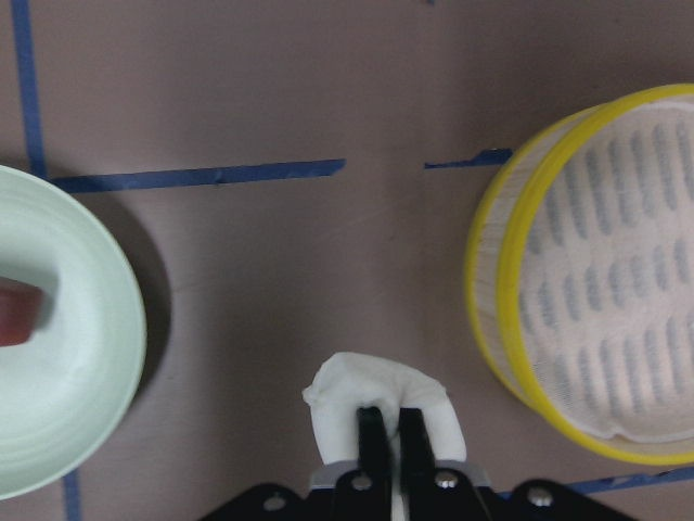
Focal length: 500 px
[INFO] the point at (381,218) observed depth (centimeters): 31.6
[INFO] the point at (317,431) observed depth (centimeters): 17.6
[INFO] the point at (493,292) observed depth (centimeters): 27.7
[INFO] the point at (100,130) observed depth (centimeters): 29.3
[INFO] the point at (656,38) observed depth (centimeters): 32.8
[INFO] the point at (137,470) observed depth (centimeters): 31.2
